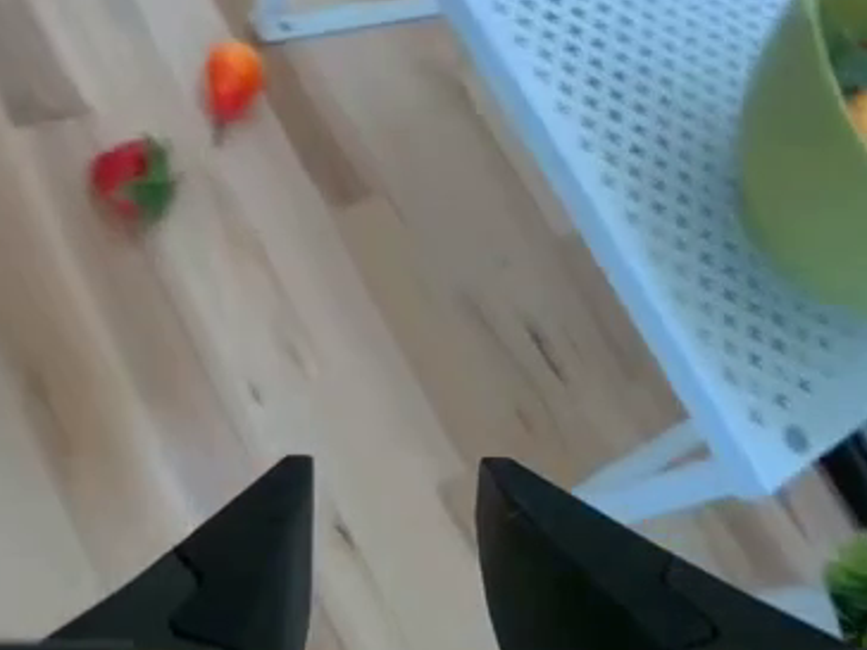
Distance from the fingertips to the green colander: 20.0 cm.
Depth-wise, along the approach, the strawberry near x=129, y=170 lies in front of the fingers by 24.9 cm.
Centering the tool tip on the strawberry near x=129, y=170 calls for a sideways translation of 9.6 cm to the left.
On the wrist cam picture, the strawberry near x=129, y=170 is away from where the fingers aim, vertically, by 1.3 cm up.
